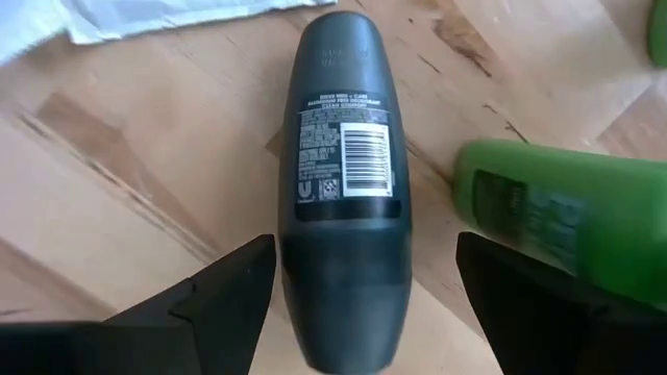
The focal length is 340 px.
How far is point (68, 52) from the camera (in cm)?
11.2
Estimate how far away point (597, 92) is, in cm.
14.6
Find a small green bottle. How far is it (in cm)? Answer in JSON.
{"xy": [570, 204], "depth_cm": 8.2}
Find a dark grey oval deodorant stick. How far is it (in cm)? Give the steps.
Location: (344, 217)
Endpoints: (279, 193), (409, 193)
Span in the image = 409 - 279 = 130 px
Actual span ≈ 4.1 cm
Depth = focal length * actual span / span in the image = 340 * 4.1 / 130 = 10.7 cm
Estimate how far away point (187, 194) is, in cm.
12.8
